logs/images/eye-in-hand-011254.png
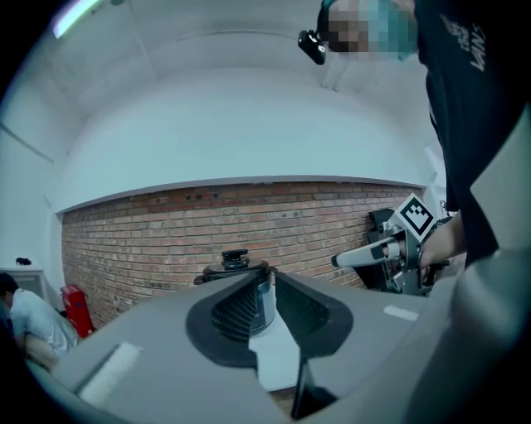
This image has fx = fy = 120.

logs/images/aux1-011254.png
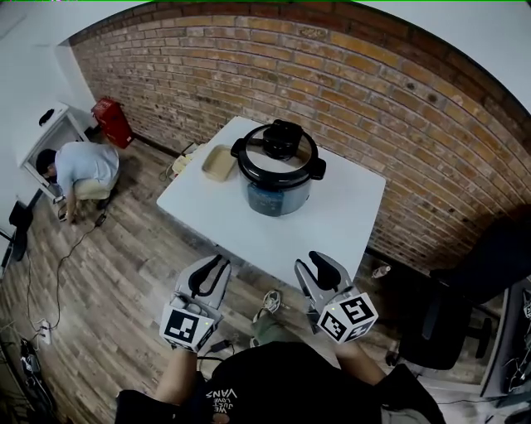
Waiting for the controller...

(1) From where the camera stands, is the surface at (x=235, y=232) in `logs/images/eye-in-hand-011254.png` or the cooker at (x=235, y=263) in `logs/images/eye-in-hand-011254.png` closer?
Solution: The cooker at (x=235, y=263) in `logs/images/eye-in-hand-011254.png`.
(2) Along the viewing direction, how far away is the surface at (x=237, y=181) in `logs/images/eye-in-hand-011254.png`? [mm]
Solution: 749 mm.
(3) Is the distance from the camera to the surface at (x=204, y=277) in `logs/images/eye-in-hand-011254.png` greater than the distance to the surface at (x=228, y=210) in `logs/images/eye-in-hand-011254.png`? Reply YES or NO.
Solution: NO.
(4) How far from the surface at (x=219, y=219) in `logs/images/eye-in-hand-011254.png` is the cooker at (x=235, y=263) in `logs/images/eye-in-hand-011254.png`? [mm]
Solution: 432 mm.
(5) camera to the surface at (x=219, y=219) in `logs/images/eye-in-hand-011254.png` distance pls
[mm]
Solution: 777 mm.
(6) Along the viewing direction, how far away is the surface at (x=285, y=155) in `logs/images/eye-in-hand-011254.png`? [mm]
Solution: 772 mm.
